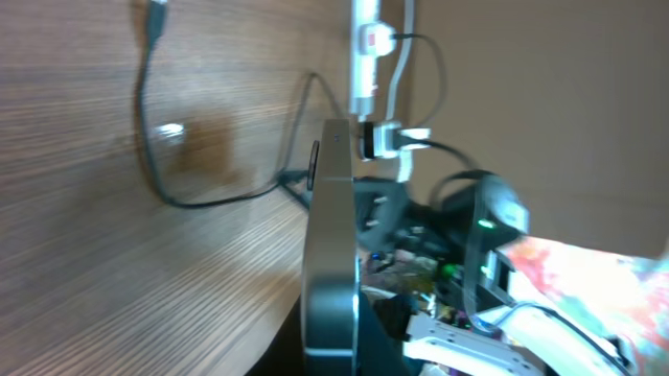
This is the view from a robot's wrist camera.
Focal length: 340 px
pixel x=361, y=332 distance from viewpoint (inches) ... 2.7
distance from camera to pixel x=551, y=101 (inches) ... 31.8
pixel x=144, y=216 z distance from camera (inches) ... 10.8
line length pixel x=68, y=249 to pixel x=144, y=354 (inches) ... 5.0
